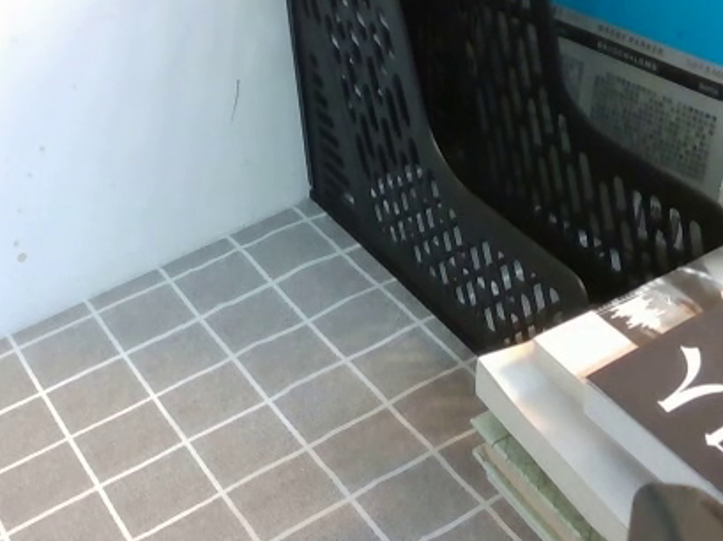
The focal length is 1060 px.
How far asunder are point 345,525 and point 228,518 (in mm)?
57

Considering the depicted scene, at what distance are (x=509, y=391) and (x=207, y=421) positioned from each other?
0.198 m

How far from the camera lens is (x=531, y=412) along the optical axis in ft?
1.372

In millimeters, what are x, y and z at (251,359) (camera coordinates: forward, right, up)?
(593, -61, -50)

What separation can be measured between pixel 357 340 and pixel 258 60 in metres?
0.177

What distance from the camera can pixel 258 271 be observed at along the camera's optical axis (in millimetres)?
653

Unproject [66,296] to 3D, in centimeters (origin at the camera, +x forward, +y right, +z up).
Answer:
(63.7, -17.9, -1.6)

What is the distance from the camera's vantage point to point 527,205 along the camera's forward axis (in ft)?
2.094

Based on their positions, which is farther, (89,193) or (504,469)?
(89,193)

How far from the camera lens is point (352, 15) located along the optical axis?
0.549m

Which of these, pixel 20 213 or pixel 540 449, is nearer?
pixel 540 449

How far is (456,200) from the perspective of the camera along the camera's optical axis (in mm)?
534

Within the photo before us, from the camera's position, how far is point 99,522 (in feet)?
1.698

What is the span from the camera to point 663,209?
0.549 meters

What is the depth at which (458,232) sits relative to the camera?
21.60 inches

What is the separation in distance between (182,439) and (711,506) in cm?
47.0

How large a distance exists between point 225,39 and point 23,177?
5.46 inches

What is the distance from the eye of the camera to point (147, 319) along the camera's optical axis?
629mm

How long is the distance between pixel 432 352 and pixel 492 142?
0.141m

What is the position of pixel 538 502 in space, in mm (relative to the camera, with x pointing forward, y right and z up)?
(433, 71, -93)

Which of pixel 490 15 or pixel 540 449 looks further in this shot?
pixel 490 15
